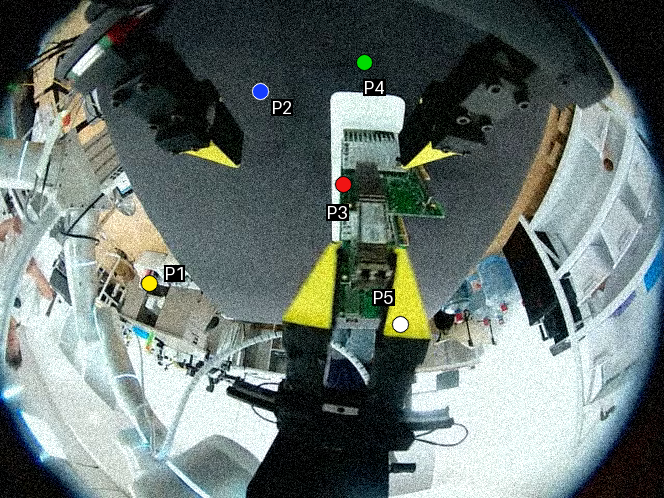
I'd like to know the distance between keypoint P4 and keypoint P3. 14.7 centimeters
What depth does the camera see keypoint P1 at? 168.1 centimeters
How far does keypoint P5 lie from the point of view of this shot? 11.0 centimeters
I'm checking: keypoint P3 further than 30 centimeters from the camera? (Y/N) N
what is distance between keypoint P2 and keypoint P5 25.1 centimeters
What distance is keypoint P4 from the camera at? 15.9 centimeters
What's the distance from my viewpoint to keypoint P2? 18.9 centimeters
